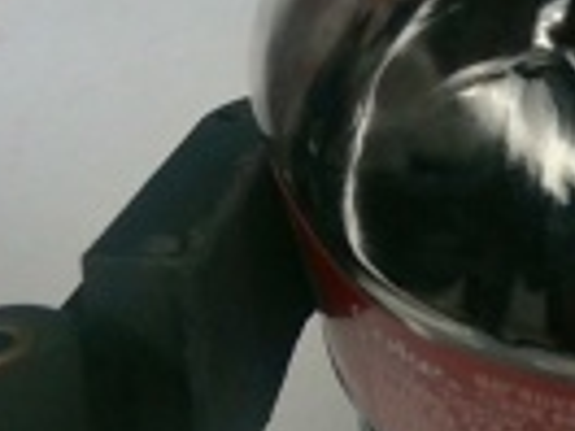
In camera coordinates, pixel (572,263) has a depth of 0.064 m.
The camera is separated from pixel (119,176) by 0.241 m.
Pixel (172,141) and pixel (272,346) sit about 0.157 m from each other.
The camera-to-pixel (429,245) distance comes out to 0.069 m.
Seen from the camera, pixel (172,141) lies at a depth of 0.243 m.
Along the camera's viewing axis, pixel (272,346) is 0.091 m out.
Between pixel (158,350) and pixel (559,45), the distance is 0.037 m.
